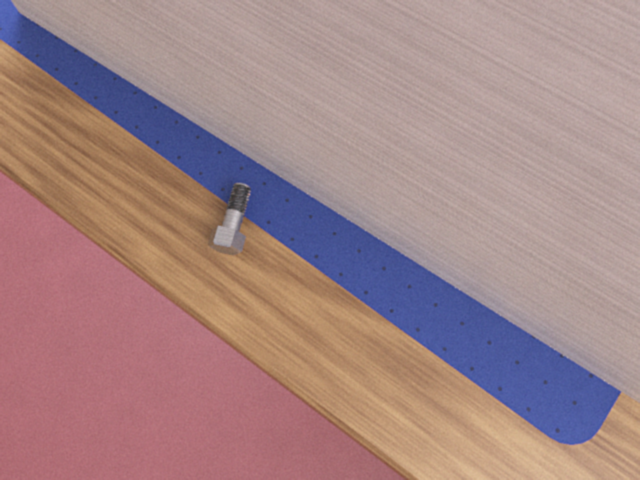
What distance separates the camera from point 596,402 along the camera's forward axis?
23.4 cm

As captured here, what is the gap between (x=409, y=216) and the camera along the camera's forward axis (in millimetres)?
219

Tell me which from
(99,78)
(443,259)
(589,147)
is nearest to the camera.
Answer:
(589,147)

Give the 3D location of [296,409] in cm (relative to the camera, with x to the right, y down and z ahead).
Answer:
(-3.5, 25.3, 91.7)

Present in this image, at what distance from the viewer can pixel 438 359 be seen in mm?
241

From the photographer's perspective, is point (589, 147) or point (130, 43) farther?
point (130, 43)

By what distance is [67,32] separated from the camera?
10.96 inches

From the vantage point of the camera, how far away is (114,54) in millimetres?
265

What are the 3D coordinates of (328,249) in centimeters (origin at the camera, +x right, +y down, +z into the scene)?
(0.4, 0.4, 25.6)

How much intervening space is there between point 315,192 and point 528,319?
0.321 feet

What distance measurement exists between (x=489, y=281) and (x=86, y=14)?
0.618 ft

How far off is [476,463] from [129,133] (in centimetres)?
20.0

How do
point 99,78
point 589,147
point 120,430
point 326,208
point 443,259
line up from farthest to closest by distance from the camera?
point 120,430
point 99,78
point 326,208
point 443,259
point 589,147

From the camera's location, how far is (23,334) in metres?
0.959

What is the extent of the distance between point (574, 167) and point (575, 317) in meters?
0.083

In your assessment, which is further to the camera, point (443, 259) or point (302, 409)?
point (302, 409)

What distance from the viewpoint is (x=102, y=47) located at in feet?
0.875

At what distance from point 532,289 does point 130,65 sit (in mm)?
187

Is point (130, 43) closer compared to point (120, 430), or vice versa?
point (130, 43)

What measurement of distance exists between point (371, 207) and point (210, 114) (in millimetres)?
79

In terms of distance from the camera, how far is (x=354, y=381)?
0.783ft

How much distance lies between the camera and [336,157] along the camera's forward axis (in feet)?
0.703

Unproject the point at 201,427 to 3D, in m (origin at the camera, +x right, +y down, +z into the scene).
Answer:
(-0.175, 0.277, 0.910)
